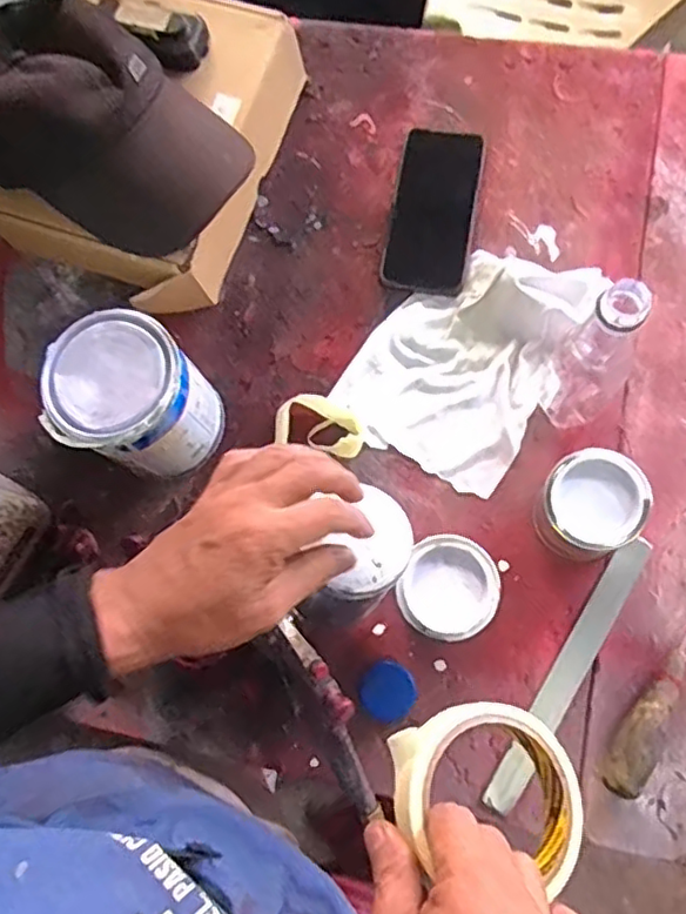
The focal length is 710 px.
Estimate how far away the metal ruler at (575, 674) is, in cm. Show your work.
Opposite edges: (642, 537), (494, 810)
Physical span across the line of sight ≈ 24.6 cm
Apparent span = sqrt((642 - 494)^2 + (810 - 537)^2) = 311 px
Depth = focal length * physical span / apparent span = 710 * 24.6 / 311 = 56.2 cm
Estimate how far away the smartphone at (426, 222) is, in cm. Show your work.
Opposite edges: (448, 132), (419, 293)
Physical span across the line of sight ≈ 15.2 cm
Apparent span = sqrt((448 - 419)^2 + (293 - 132)^2) = 164 px
Depth = focal length * physical span / apparent span = 710 * 15.2 / 164 = 65.8 cm
